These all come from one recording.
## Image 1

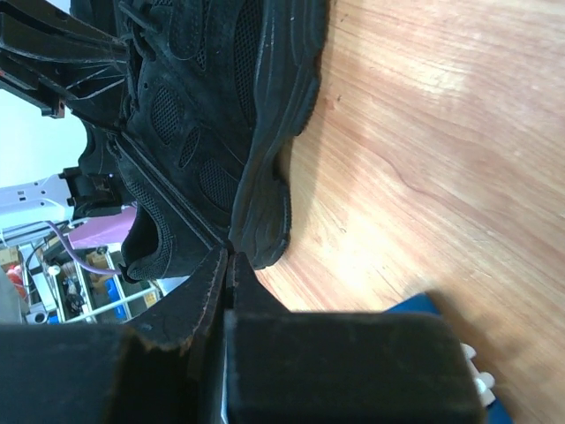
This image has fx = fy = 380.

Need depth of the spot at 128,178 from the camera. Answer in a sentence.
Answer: The range from the camera to the spot at 128,178 is 21.5 cm.
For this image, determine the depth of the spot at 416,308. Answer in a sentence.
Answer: The z-distance from the camera to the spot at 416,308 is 17.1 cm.
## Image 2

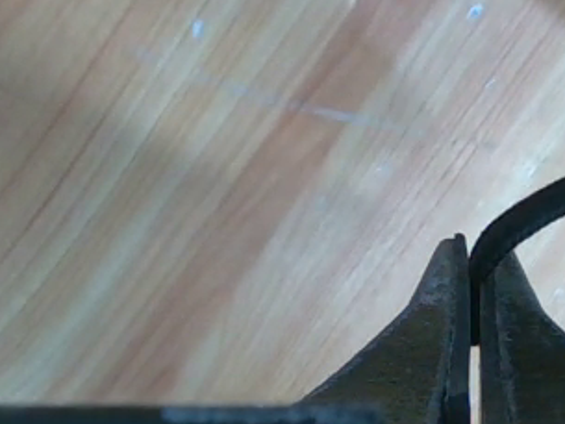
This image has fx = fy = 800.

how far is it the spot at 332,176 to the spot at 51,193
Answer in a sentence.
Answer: The distance from the spot at 332,176 to the spot at 51,193 is 5.4 cm.
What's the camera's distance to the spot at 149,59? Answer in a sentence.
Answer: The z-distance from the camera to the spot at 149,59 is 16.2 cm.
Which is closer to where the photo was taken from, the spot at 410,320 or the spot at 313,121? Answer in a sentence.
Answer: Between the spot at 410,320 and the spot at 313,121, the one closer to the camera is the spot at 410,320.
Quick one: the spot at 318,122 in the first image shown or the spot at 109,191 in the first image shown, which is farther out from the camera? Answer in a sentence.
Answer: Given the spot at 109,191 in the first image shown and the spot at 318,122 in the first image shown, the farther one from the lens is the spot at 109,191 in the first image shown.
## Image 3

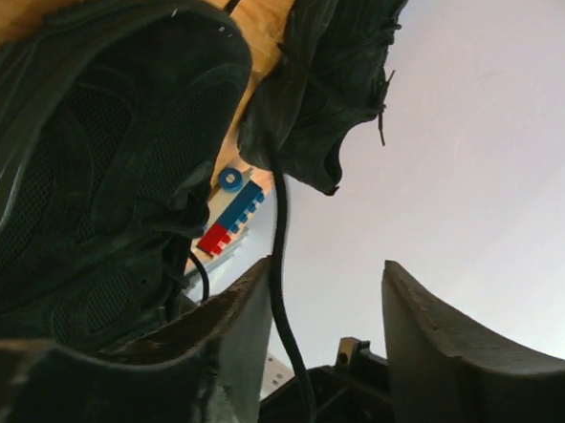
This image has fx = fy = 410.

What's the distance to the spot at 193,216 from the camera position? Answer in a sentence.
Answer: Seen from the camera, the spot at 193,216 lies at a depth of 21.9 cm.
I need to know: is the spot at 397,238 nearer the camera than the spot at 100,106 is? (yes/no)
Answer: no
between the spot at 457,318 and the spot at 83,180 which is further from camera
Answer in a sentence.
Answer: Ranking the spot at 457,318 and the spot at 83,180 by depth, the farther comes out as the spot at 83,180.
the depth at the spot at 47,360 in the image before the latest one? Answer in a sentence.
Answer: The distance from the camera to the spot at 47,360 in the image before the latest one comes out to 18.3 cm.
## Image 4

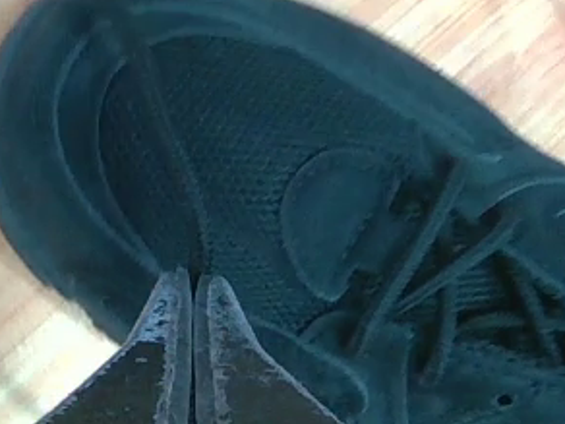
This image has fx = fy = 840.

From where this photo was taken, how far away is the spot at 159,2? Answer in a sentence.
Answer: Relative to the camera, the spot at 159,2 sits at a depth of 16.6 cm.
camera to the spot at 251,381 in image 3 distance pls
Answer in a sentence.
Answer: The z-distance from the camera to the spot at 251,381 in image 3 is 10.4 cm.
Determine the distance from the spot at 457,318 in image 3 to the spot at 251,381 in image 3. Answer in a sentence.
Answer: The distance from the spot at 457,318 in image 3 to the spot at 251,381 in image 3 is 5.3 cm.
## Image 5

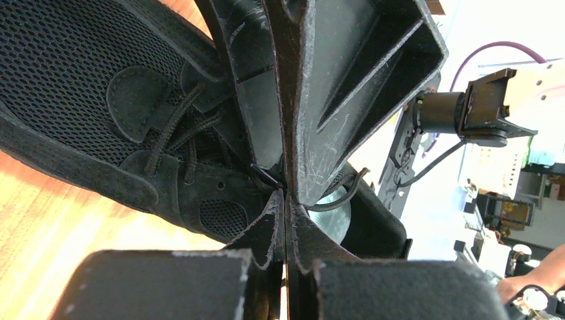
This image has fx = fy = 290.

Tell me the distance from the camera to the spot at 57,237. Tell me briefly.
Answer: The camera depth at the spot at 57,237 is 15.3 cm.
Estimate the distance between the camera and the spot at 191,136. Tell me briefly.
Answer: The camera depth at the spot at 191,136 is 11.9 cm.
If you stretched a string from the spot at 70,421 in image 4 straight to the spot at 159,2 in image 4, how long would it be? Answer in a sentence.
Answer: The distance of the spot at 70,421 in image 4 from the spot at 159,2 in image 4 is about 10.4 cm.
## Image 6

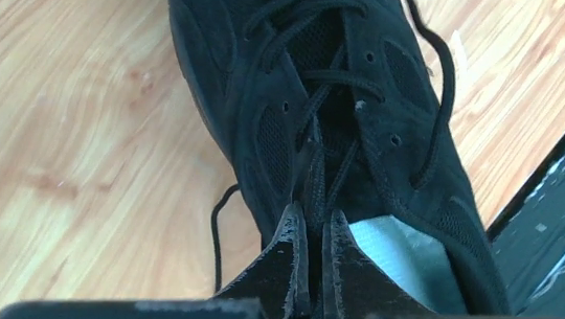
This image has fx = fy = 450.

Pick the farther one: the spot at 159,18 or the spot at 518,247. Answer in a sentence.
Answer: Ranking the spot at 159,18 and the spot at 518,247 by depth, the farther comes out as the spot at 518,247.
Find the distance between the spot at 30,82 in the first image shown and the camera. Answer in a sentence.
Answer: The distance from the camera to the spot at 30,82 in the first image shown is 26.0 cm.
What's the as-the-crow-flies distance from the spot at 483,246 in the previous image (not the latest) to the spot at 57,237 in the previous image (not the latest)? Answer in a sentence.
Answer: The distance of the spot at 483,246 in the previous image (not the latest) from the spot at 57,237 in the previous image (not the latest) is about 110.3 cm.
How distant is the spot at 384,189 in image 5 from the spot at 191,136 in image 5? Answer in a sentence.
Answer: Going straight from the spot at 191,136 in image 5 to the spot at 384,189 in image 5 covers 35.7 cm.
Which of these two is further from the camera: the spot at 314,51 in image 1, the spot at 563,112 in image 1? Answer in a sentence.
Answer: Of the spot at 314,51 in image 1 and the spot at 563,112 in image 1, the one sitting further away is the spot at 314,51 in image 1.
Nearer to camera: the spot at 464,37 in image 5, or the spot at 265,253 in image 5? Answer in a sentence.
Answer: In the comparison between the spot at 464,37 in image 5 and the spot at 265,253 in image 5, the closer to the camera is the spot at 265,253 in image 5.
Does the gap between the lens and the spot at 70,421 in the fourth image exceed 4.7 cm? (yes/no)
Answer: yes
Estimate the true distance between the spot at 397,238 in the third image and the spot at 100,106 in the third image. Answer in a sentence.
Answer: The Euclidean distance from the spot at 397,238 in the third image to the spot at 100,106 in the third image measures 73.3 cm.
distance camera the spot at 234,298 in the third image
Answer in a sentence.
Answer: From where the picture was taken, the spot at 234,298 in the third image is about 10.3 cm away.
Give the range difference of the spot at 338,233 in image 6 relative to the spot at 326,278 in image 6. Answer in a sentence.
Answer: The additional distance from the camera to the spot at 338,233 in image 6, beyond the spot at 326,278 in image 6, is 2.6 cm.
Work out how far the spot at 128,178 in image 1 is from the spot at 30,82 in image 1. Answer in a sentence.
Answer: distance from the spot at 128,178 in image 1 to the spot at 30,82 in image 1 is roughly 12.9 cm
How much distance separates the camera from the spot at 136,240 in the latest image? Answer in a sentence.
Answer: The spot at 136,240 in the latest image has a depth from the camera of 32.5 cm.
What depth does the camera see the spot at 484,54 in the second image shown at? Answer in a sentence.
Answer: Judging by eye, the spot at 484,54 in the second image shown is 16.9 cm from the camera.
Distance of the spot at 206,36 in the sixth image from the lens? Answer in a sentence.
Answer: Seen from the camera, the spot at 206,36 in the sixth image lies at a depth of 17.6 cm.
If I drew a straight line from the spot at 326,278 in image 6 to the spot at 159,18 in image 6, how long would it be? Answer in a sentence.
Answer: The actual distance between the spot at 326,278 in image 6 and the spot at 159,18 in image 6 is close to 24.3 cm.
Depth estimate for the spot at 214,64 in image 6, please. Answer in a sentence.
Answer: The depth of the spot at 214,64 in image 6 is 17.7 cm.
